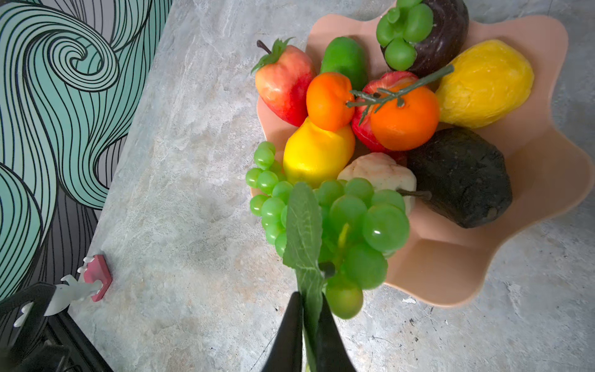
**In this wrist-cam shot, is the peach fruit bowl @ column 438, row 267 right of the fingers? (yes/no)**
yes

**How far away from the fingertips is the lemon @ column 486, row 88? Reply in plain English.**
The separation between the fingertips and the lemon @ column 486, row 88 measures 16.8 cm.

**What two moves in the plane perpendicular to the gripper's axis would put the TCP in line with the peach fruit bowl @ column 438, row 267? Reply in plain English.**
To center the peach fruit bowl @ column 438, row 267 on the tool axis, the gripper moves 9.9 cm to the right and 3.4 cm down.

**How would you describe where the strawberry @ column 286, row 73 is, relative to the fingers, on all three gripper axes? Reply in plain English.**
The move that takes the tool tip to the strawberry @ column 286, row 73, in its own frame, is 1.5 cm to the left, 8.6 cm up and 14.2 cm forward.

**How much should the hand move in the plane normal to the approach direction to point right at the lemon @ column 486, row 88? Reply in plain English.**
To line the gripper up with the lemon @ column 486, row 88 in its own frame, it should move 12.1 cm to the right and 7.8 cm up.

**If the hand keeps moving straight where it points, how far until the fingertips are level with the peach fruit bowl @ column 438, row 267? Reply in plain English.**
The fingertips would draw even with the peach fruit bowl @ column 438, row 267 after a forward move of 4.9 cm.

